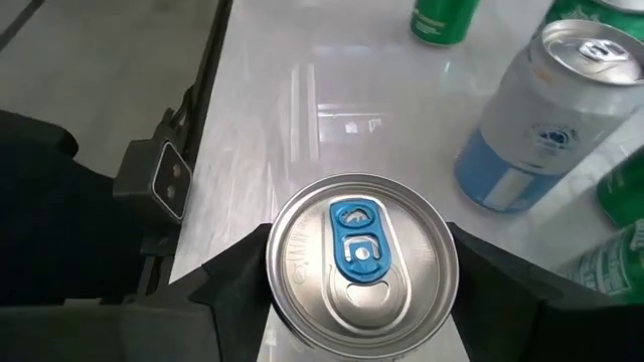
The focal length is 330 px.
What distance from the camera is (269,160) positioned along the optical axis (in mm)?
274

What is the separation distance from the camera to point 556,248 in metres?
0.235

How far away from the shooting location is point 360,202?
0.305 feet

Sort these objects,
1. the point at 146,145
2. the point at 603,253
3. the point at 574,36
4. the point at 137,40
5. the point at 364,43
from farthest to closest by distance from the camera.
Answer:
the point at 137,40
the point at 364,43
the point at 146,145
the point at 574,36
the point at 603,253

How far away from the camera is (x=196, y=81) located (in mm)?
328

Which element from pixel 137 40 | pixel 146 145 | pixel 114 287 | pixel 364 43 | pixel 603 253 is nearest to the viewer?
pixel 603 253

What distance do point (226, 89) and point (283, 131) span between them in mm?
80

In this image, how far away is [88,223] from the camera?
0.402 metres

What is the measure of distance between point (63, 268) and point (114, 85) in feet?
4.541

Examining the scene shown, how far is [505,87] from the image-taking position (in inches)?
7.32

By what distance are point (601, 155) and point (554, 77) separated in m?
0.184

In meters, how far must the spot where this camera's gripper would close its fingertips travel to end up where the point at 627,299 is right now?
0.101

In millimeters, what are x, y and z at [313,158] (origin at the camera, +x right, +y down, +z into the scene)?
(-11, -19, 276)

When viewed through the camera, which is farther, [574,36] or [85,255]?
[85,255]

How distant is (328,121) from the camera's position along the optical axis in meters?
0.301

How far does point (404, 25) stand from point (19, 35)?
219.1 cm

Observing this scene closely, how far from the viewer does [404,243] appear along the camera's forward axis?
8.8cm

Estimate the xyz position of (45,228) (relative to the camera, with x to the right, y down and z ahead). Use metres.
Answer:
(-0.326, 0.055, 0.374)

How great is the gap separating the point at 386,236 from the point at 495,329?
0.033 m

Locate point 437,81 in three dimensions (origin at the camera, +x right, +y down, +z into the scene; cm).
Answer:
(11.3, -10.2, 33.5)

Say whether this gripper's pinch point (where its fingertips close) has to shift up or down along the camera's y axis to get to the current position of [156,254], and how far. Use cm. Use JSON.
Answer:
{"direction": "down", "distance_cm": 3.2}

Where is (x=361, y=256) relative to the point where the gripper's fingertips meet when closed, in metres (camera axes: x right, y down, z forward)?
(-0.002, 0.001, -0.026)

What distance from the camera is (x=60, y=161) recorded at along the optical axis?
1.333ft

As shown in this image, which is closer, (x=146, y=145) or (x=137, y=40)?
(x=146, y=145)

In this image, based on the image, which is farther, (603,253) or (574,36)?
(574,36)

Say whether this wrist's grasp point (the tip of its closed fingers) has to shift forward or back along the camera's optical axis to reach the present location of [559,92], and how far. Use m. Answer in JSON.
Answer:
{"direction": "forward", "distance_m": 0.050}
